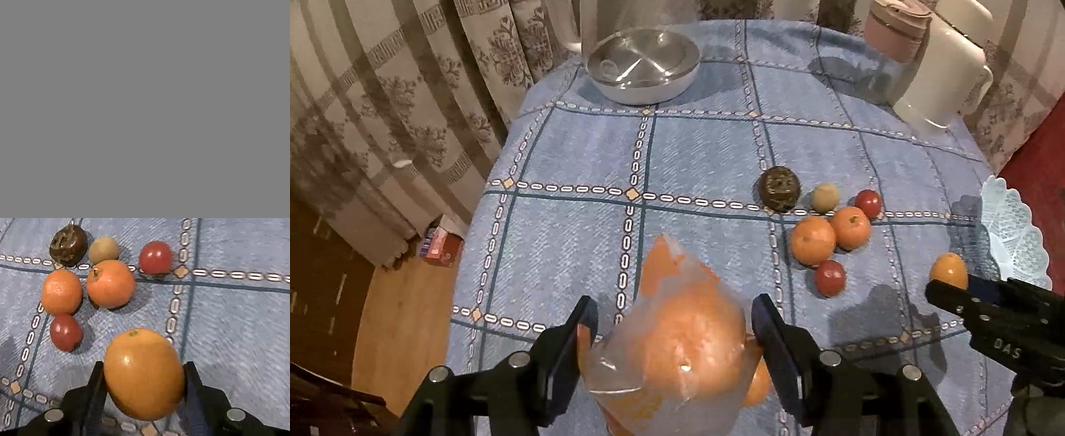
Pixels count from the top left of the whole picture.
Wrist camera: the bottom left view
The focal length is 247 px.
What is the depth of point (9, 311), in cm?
23.6
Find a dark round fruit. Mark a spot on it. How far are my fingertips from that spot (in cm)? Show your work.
Where the fingertips would meet: pixel (145, 374), depth: about 12.9 cm
Dark round fruit: pixel (69, 244), depth: about 22.8 cm
Ahead = object depth - fingertip depth = 22.8 - 12.9 = 9.9 cm
Right of the fingertips: about -7.3 cm
Down from the fingertips: about -9.7 cm
Total distance = sqrt(ahead^2 + right^2 + down^2) = sqrt(9.9^2 + (-7.3)^2 + (-9.7)^2) = 15.7 cm
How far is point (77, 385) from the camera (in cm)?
18.6
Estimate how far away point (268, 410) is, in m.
0.144
